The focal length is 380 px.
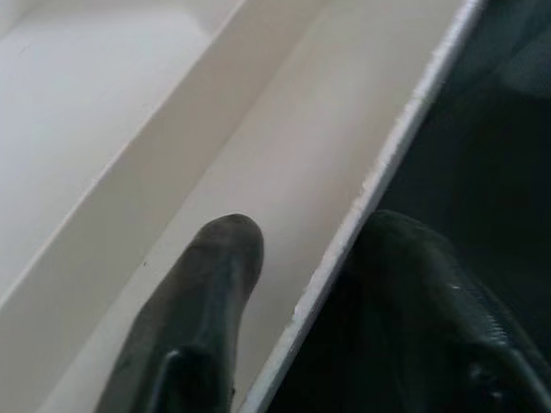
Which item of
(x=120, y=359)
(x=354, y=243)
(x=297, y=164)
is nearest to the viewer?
(x=120, y=359)

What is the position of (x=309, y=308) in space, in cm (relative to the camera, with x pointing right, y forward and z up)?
(0.7, 7.6, -2.0)

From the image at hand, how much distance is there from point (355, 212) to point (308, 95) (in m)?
0.09

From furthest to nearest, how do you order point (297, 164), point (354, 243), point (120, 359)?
point (297, 164), point (354, 243), point (120, 359)

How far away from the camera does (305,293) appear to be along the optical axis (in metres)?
0.08

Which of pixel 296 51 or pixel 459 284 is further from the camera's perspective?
pixel 296 51

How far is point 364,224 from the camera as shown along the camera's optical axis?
8.4 cm

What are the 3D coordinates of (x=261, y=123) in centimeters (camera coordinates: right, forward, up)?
(-0.6, 15.7, 3.4)

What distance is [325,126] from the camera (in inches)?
5.73

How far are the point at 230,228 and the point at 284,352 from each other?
2.7 centimetres

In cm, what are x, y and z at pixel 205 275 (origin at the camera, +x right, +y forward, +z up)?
(-1.2, 6.6, -1.2)

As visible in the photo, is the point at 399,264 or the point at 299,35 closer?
the point at 399,264

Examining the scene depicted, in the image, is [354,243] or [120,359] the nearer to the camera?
[120,359]

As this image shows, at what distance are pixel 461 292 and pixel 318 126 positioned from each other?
98 mm

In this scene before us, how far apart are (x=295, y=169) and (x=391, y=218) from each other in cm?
6.4

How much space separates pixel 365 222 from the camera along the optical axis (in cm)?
8.4

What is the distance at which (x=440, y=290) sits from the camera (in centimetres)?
6.2

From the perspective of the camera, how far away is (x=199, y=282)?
0.07 meters

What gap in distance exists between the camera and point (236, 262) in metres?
0.07

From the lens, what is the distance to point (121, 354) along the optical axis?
6.1cm

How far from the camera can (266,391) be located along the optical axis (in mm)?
69

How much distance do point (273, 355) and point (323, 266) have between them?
21 mm
